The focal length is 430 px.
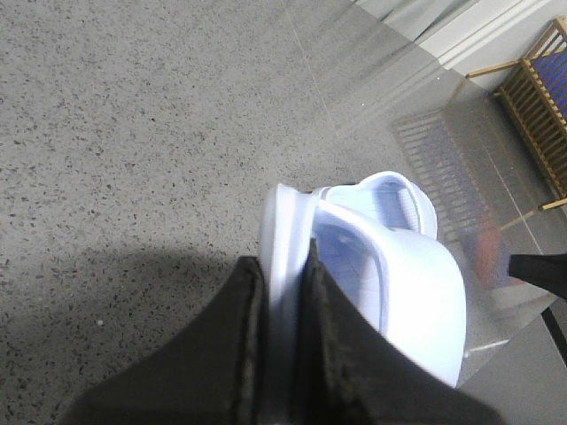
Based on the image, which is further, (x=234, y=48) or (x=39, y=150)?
(x=234, y=48)

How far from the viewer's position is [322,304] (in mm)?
94

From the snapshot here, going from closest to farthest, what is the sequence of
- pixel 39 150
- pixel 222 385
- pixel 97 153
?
pixel 222 385 < pixel 39 150 < pixel 97 153

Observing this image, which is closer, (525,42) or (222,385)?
(222,385)

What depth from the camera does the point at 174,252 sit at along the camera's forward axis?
0.280 meters

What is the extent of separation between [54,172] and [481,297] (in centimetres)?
57.1

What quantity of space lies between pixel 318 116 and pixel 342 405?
470 millimetres

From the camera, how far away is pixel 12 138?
24.0cm

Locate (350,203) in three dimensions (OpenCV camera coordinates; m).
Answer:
(0.067, 0.011, 0.437)

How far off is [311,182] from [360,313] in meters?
0.344

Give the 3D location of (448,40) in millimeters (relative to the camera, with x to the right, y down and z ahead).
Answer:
(413, -384, 1101)

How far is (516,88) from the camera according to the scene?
4.667 ft

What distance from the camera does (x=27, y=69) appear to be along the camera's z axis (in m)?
0.266

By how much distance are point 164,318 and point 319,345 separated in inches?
7.66

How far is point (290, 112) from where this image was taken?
47.1 cm

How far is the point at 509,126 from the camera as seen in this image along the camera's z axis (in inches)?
58.60

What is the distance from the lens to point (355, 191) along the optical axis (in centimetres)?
44.3

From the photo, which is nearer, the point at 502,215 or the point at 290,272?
the point at 290,272

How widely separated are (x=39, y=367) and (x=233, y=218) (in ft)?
0.536

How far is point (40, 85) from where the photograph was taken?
0.268 m

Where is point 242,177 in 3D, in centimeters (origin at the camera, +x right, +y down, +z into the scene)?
(-3.5, -1.3, 36.4)

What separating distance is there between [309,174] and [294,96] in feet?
0.352

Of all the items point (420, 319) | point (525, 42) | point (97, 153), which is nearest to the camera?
point (420, 319)
